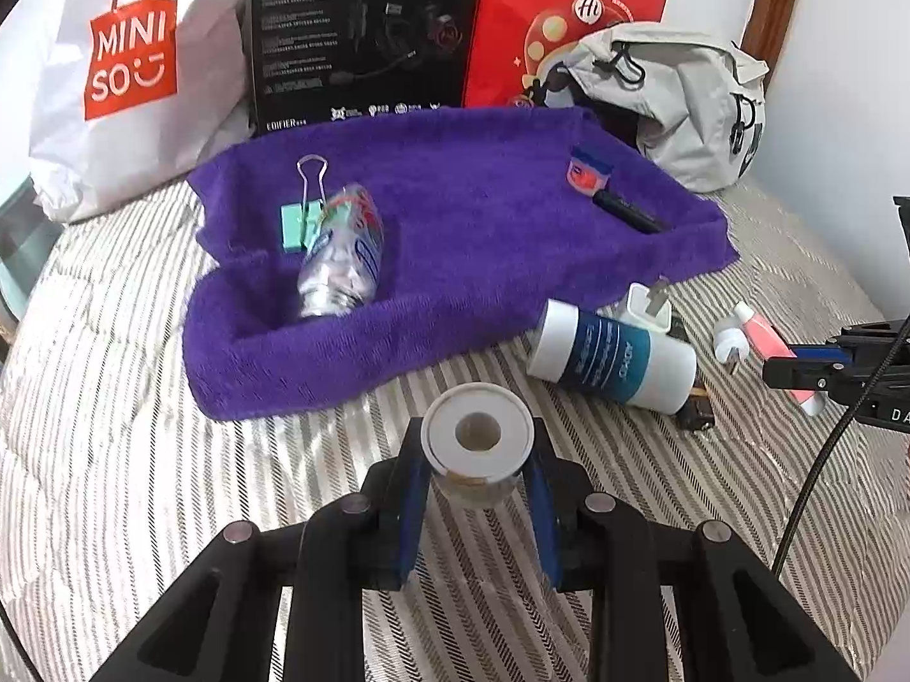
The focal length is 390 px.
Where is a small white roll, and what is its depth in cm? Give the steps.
Position in the image: (479, 433)
Edge pixels: (423, 418), (523, 464)
Apparent size = √((523 - 423)² + (464 - 418)²) = 110 px
Actual size ≈ 2.9 cm
Distance from the camera = focal length · actual size / apparent size = 390 · 2.9 / 110 = 10.3 cm
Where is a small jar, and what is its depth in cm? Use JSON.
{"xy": [587, 174], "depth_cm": 28.4}
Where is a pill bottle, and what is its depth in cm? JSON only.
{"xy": [342, 257], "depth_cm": 16.2}
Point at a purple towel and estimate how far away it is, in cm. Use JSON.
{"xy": [482, 219], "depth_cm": 25.0}
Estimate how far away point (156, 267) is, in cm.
19.5
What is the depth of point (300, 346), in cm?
13.4
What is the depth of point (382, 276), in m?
0.205
